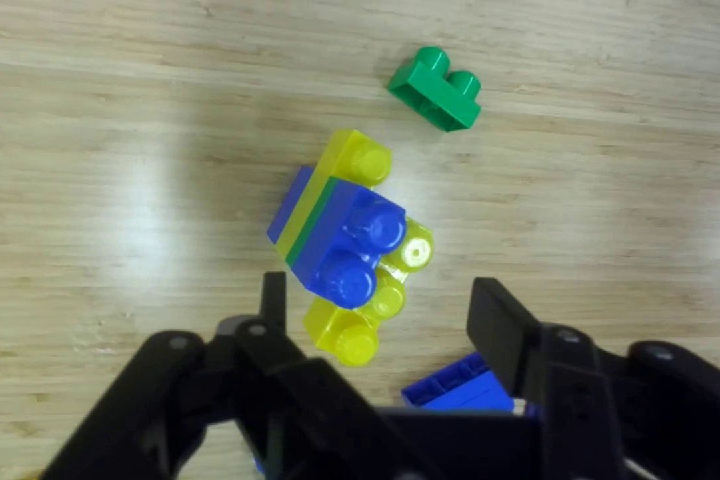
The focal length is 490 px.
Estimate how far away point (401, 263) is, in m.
0.271
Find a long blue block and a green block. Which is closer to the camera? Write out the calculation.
Long blue block: at (357, 234), depth ≈ 25.6 cm
Green block: at (437, 94), depth ≈ 35.0 cm
Depths: 25.6 < 35.0
Closer: long blue block
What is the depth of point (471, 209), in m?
0.414
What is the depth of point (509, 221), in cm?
42.4
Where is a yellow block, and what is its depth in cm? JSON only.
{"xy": [354, 159], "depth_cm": 29.9}
